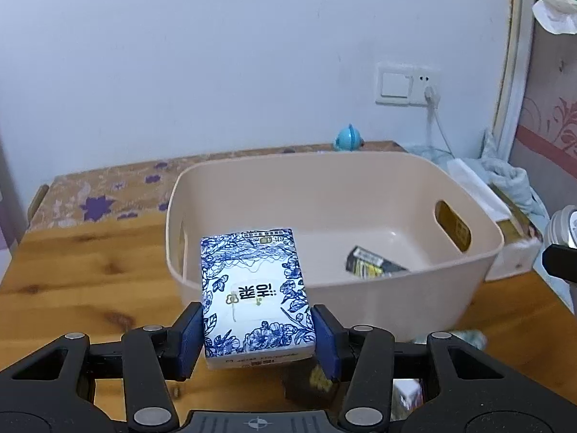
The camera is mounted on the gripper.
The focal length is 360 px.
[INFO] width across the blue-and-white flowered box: 4.2 cm.
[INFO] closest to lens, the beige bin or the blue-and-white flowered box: The blue-and-white flowered box.
